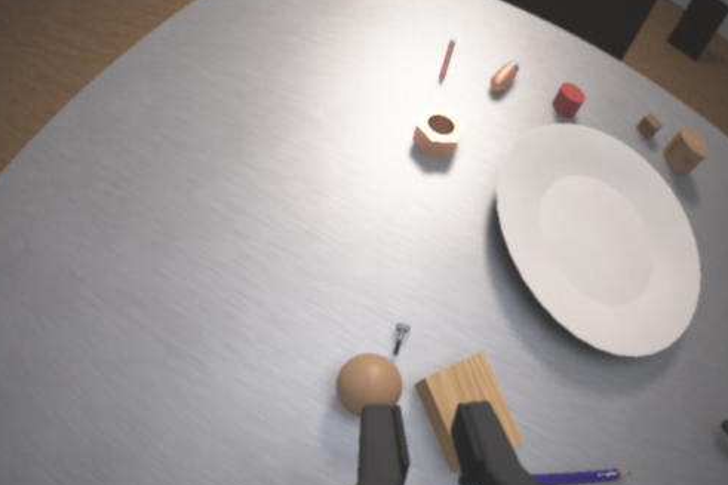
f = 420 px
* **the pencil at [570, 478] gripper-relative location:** right: 130mm; down: 128mm; forward: 50mm
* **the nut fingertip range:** 285mm
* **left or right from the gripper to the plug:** right
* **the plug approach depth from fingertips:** 317mm
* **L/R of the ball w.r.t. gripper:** left
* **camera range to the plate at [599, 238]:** 308mm
